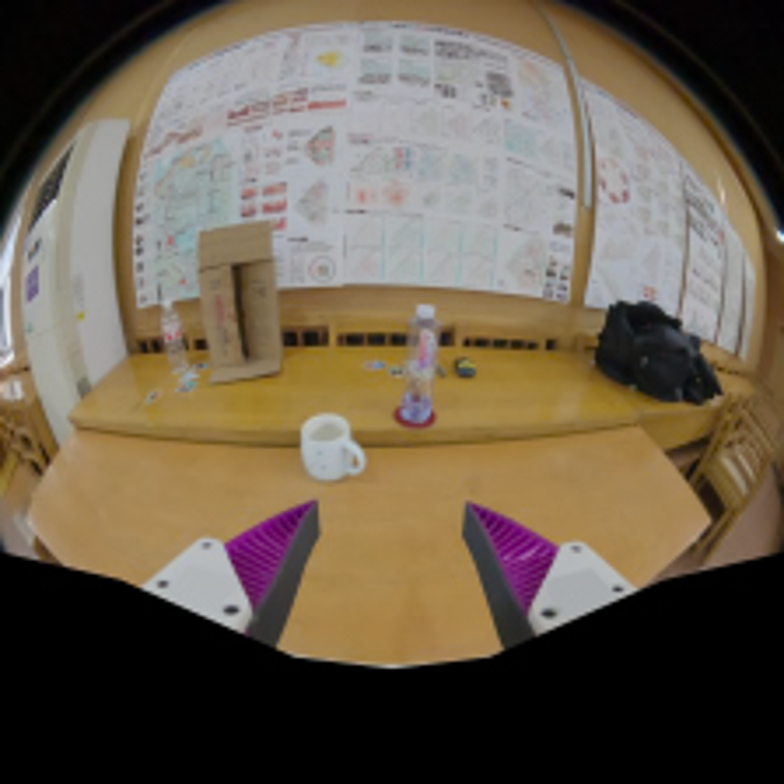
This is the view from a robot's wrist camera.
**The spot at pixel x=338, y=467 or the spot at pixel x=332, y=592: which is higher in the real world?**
the spot at pixel x=338, y=467

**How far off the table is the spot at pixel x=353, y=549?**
approx. 0.000 m

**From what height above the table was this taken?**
approx. 0.427 m

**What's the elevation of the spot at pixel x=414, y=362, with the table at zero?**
approx. 0.179 m

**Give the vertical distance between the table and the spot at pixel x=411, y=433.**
approx. 0.033 m

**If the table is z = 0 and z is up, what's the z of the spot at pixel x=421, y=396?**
approx. 0.106 m

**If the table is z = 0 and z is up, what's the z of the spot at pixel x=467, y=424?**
approx. 0.044 m

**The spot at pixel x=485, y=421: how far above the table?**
approx. 0.043 m

